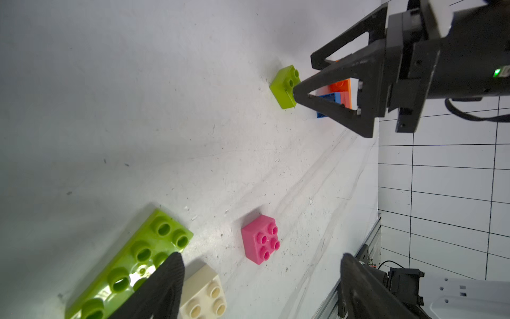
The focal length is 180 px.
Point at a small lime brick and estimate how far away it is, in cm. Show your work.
Position in the image: (284, 85)
Opposite edges: (279, 70), (296, 104)
Size in pixels = √((296 − 279)² + (104 − 70)²) = 38 px
Actual size ≈ 4.2 cm
Depth = focal length × actual size ÷ size in pixels = 180 × 4.2 ÷ 38 = 19.9 cm
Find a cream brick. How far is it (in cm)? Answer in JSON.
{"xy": [202, 295], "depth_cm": 13.2}
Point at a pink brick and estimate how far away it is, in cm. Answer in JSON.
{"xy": [260, 238], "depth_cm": 17.0}
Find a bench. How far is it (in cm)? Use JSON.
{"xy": [138, 110], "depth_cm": 11.4}
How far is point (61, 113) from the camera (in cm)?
9.0
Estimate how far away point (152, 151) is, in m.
0.121
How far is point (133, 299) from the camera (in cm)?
6.5
